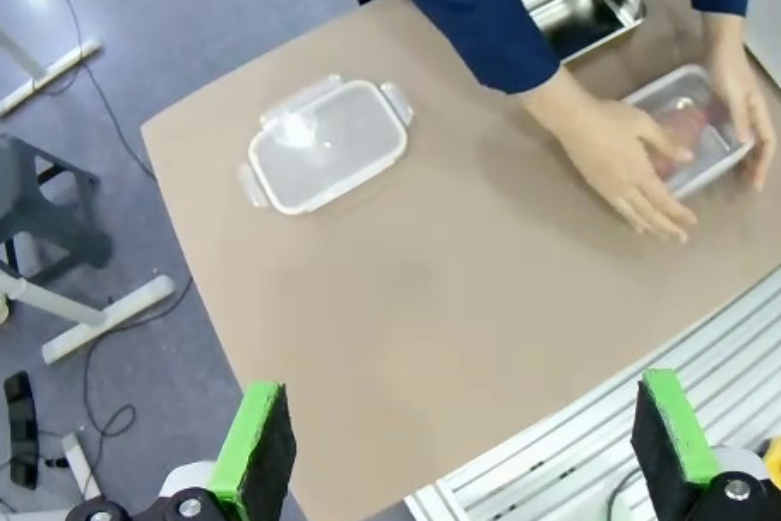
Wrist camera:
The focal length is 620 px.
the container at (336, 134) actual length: 23 centimetres
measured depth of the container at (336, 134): 77 centimetres
